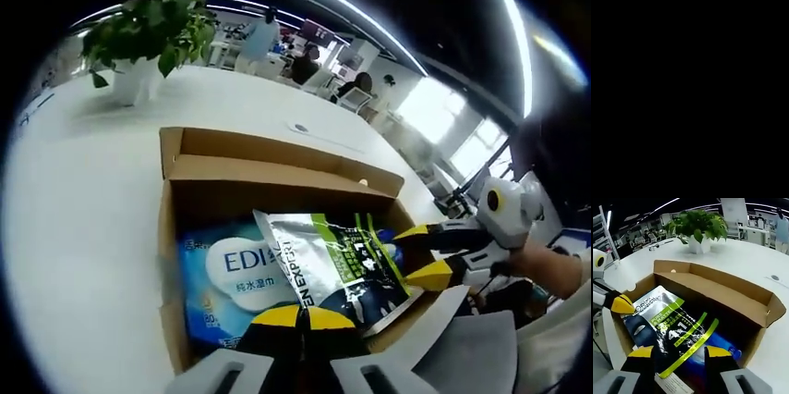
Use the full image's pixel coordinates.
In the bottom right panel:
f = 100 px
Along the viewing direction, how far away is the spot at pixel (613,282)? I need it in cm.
55.9 cm
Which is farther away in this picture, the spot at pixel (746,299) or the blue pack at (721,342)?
The spot at pixel (746,299)
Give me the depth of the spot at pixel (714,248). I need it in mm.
661 mm
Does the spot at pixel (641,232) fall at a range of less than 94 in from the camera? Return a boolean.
False
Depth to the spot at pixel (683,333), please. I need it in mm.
149 mm
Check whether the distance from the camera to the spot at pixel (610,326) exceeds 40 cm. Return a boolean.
False
